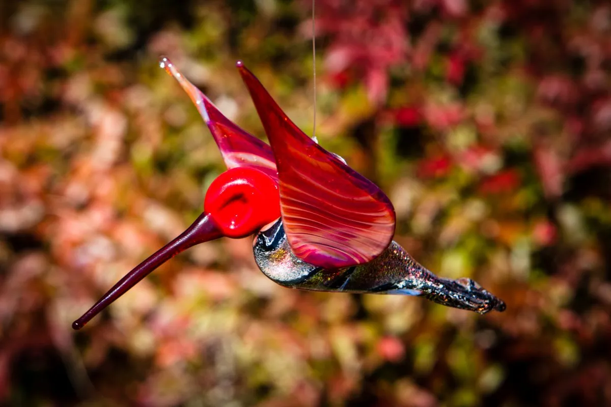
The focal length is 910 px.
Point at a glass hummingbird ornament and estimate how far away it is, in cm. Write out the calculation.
Pixel: (301, 216)
Endpoints: (161, 64), (503, 308)
Span in pixels = √((503 − 161)² + (308 − 64)²) = 420 px
Physical span ≈ 11.5 cm
Depth = focal length × physical span / span in pixels = 910 × 11.5 / 420 = 24.9 cm
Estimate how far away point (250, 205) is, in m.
0.25
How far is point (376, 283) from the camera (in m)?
0.27
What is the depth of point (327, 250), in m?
0.24
